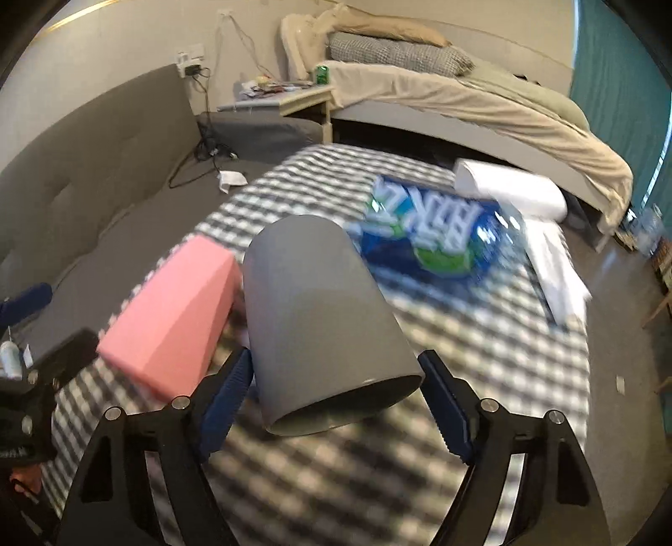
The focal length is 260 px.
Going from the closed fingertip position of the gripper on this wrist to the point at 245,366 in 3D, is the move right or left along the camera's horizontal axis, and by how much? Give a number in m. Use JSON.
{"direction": "left", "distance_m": 0.039}

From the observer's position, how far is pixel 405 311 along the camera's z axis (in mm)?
174

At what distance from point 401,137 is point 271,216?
160.5 centimetres

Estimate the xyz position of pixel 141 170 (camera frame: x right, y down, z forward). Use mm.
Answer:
(-677, -390, 652)

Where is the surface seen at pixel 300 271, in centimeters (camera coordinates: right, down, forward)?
(-1.5, -0.5, 10.9)

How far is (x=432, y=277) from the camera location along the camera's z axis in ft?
0.57

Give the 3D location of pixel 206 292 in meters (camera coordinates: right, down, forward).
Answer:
(-0.072, 0.006, 0.132)

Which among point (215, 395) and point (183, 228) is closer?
point (215, 395)

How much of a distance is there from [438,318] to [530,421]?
0.11m

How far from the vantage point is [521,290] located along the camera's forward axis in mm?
182

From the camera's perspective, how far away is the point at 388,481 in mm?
105

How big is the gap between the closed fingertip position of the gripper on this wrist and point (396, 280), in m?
0.09

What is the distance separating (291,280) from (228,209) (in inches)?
7.56

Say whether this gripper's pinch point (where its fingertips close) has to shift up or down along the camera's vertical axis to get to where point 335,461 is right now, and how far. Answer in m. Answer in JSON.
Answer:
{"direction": "down", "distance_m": 0.059}

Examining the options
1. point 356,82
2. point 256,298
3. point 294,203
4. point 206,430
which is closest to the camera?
point 206,430

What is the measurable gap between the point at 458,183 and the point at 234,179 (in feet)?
2.03

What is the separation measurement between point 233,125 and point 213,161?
155 mm

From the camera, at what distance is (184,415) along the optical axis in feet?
0.21

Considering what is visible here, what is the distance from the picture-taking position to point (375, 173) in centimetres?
30.0

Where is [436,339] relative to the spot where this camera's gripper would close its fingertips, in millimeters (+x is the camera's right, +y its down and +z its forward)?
(65, 1, 30)

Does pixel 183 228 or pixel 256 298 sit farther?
pixel 183 228

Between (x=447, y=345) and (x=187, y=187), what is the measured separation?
2.833 feet

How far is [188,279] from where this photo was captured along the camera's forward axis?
0.13 m

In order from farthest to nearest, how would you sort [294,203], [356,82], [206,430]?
[356,82] → [294,203] → [206,430]

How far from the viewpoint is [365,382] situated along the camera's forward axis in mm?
76

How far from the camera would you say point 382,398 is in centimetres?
12.0

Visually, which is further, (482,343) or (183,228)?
(183,228)
